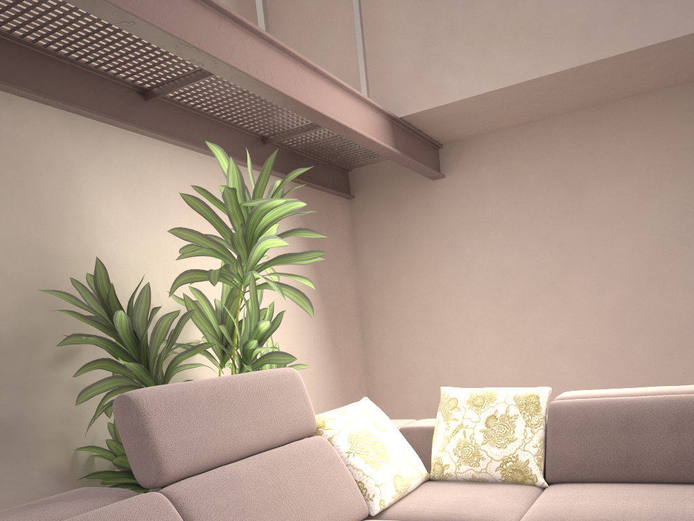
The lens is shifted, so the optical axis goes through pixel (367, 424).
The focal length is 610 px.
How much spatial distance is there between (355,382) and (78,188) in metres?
2.34

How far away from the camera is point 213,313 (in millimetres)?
2754

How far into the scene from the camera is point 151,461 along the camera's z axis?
5.19 ft

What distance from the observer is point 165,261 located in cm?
287

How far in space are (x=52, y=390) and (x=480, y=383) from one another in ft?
8.93

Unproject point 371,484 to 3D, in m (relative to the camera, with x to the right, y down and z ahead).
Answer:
(0.01, 0.22, 2.24)

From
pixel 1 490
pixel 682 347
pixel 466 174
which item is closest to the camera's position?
pixel 1 490

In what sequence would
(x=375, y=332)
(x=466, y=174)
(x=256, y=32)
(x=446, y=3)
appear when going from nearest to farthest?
(x=256, y=32) → (x=446, y=3) → (x=466, y=174) → (x=375, y=332)

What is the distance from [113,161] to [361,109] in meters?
1.26

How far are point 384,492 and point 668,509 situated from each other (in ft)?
3.09

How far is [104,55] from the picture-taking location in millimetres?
2415

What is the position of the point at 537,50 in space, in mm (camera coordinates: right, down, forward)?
(850, -1877, 3084)

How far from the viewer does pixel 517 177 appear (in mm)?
3878

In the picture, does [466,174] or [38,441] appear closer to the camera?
[38,441]

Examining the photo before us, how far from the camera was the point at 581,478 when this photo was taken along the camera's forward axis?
7.77 feet

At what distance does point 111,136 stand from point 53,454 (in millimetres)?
1375

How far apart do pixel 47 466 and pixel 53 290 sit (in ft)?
2.15

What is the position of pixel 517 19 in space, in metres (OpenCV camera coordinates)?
(0.76, -2.05, 3.10)

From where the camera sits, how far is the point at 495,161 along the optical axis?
3.92m

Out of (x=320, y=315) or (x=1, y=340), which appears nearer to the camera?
(x=1, y=340)

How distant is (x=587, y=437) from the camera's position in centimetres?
239

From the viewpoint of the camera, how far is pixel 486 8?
3160 mm
